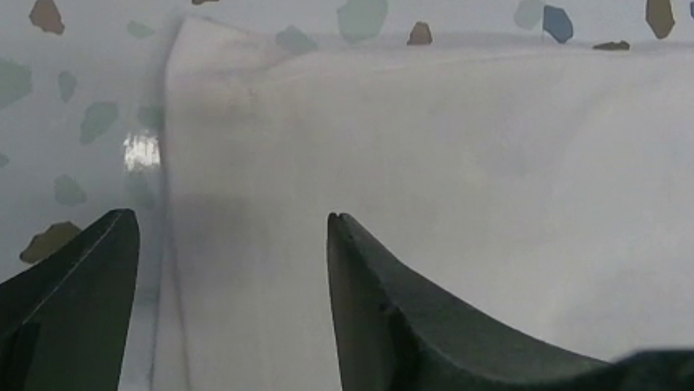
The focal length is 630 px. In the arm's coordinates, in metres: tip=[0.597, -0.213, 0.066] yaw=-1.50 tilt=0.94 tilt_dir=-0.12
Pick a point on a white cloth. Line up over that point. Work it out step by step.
White cloth: at (580, 189)
Where the gripper would land: (197, 212)
Gap right in the image ≈ 0.143 m
Gap up in the image ≈ 0.006 m
Image right, in the arm's axes = (cos(yaw), sin(yaw)) = (cos(-1.50), sin(-1.50)) = (0.071, -0.997)
Image up, in the arm's axes = (-sin(yaw), cos(yaw)) = (0.997, 0.071)
Move = gap right × image right + gap up × image up = 0.143 × (0.071, -0.997) + 0.006 × (0.997, 0.071) = (0.016, -0.142) m
Target = tip + move = (0.597, -0.213) + (0.016, -0.142) = (0.613, -0.355) m
Distance to move = √(0.016² + (-0.142)²) = 0.143 m
Lined up to begin with (within 0.02 m)? 0.143 ≥ 0.02, so no
